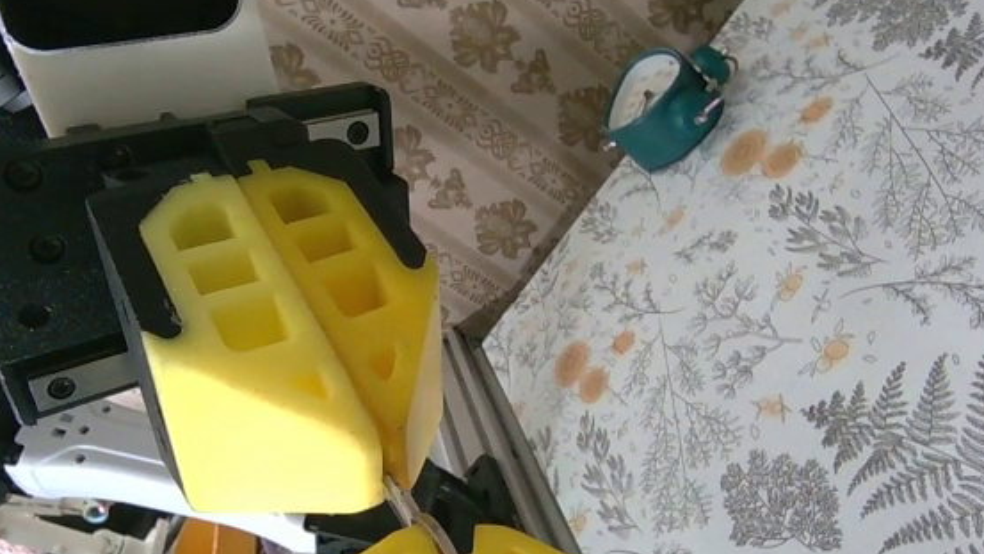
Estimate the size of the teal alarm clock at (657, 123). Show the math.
Actual span: about 9.6 cm
Edges: (637, 164), (694, 51)
Span in the image = sqrt((694 - 637)^2 + (164 - 51)^2) = 127 px
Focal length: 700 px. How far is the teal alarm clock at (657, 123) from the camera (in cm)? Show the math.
Depth = focal length * actual span / span in the image = 700 * 9.6 / 127 = 52.9 cm
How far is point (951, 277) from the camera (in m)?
0.331
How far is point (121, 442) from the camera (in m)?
0.429
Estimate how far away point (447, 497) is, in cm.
51.6
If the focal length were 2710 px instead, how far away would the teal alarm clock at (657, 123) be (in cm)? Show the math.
Depth = focal length * actual span / span in the image = 2710 * 9.6 / 127 = 204.9 cm
